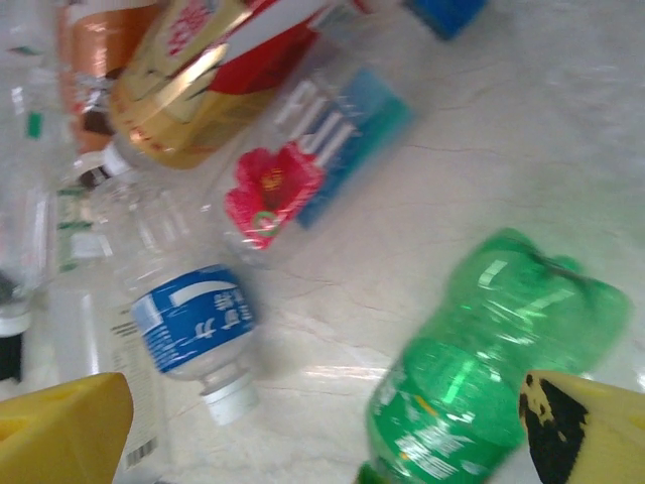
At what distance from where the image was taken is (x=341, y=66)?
0.159 m

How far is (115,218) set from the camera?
0.780 ft

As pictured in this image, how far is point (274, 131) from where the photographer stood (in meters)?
0.179

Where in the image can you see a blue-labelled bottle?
[192,318]

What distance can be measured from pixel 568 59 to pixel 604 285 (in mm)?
97

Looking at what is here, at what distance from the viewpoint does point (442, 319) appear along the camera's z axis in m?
0.162

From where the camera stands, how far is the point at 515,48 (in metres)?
0.176

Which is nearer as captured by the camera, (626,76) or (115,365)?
(626,76)

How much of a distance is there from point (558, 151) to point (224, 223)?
0.159 meters

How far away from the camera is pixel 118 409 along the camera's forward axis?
0.088 meters

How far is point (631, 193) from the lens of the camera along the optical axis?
0.163m

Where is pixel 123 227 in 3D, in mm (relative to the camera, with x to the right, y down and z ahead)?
(-120, -10, 243)

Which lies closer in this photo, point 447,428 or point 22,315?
point 447,428

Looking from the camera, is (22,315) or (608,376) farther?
(22,315)

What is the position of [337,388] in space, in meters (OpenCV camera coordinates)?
(0.012, 0.090, 0.244)

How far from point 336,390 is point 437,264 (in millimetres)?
103

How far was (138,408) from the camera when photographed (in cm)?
29.7

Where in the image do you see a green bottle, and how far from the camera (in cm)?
(494, 374), 14.5 cm

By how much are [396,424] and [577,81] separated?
163 millimetres
